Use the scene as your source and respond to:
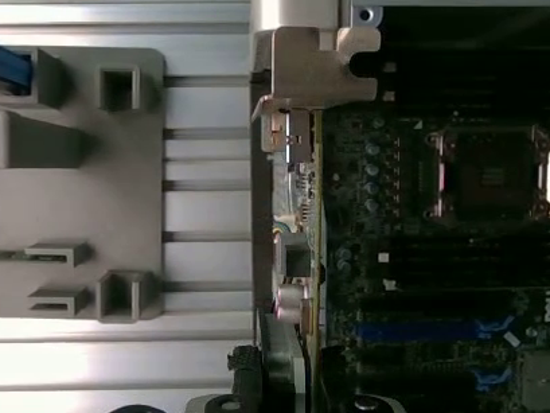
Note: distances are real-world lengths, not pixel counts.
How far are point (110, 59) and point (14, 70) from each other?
80 mm

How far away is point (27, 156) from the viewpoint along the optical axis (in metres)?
0.288

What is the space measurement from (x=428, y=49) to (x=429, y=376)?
0.807 ft

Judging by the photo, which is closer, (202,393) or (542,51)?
(542,51)

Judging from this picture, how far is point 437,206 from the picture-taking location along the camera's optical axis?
0.398 m

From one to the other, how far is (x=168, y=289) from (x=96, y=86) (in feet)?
0.535

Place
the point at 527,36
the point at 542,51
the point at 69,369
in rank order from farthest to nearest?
the point at 69,369, the point at 542,51, the point at 527,36

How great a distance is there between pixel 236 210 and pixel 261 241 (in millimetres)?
34

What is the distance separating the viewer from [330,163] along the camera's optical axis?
395 mm

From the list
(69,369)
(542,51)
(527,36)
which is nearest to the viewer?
(527,36)

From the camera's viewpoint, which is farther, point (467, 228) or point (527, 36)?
point (467, 228)

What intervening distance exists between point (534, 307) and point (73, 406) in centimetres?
37.2

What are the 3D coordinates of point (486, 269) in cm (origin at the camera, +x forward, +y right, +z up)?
(40.4, 15.9, -4.8)

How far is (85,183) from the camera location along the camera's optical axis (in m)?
0.401

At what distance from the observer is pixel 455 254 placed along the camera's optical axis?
0.402 m

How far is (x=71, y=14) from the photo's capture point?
0.397 metres

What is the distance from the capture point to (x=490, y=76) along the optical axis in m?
0.393

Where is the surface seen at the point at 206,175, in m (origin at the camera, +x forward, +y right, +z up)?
(0.410, -0.053, 0.024)

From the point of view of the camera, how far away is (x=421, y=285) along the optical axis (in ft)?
1.307

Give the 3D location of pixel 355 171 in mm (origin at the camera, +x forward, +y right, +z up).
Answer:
(395, 59, 26)

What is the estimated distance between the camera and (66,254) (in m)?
0.379

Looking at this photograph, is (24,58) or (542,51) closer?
(24,58)

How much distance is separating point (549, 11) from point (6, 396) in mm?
458
